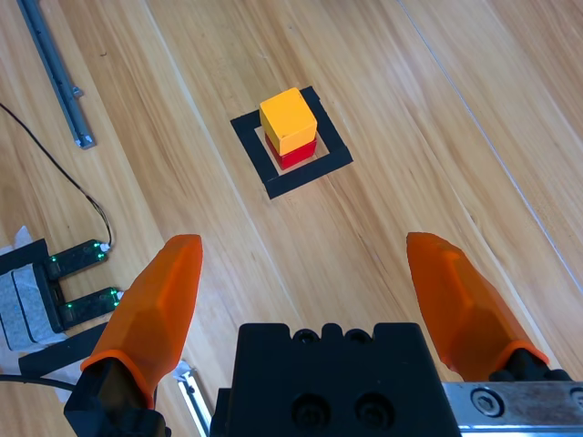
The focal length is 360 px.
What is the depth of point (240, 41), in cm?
41.8
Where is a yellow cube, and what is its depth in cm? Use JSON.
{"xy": [288, 120], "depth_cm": 31.7}
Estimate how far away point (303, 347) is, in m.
0.077
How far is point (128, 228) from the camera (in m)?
0.371
